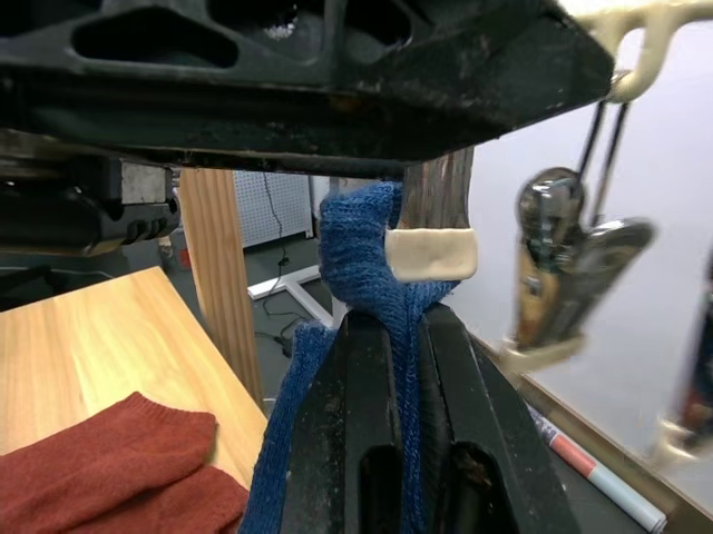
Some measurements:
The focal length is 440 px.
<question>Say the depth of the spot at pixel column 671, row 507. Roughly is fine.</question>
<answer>36 inches.</answer>
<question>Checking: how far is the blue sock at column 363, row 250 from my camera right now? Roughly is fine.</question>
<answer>4 inches.</answer>
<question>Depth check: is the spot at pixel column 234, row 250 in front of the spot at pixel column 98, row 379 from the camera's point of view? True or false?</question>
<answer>False.</answer>
